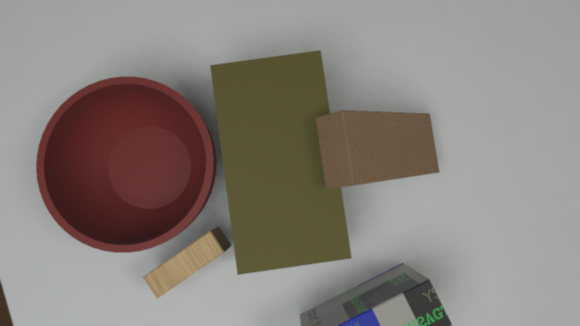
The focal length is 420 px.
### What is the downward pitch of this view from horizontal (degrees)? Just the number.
86

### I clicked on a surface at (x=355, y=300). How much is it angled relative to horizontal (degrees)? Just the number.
90

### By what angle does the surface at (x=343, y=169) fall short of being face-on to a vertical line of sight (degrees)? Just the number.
48

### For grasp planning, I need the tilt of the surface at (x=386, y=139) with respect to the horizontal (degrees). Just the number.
42

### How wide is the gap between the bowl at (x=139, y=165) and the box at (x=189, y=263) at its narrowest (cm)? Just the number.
1.0

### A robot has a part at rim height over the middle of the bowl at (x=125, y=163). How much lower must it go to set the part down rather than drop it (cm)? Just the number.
4.5

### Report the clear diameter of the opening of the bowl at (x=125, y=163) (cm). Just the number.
9.7

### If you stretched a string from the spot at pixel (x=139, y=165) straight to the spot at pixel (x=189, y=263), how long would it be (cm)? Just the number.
8.2

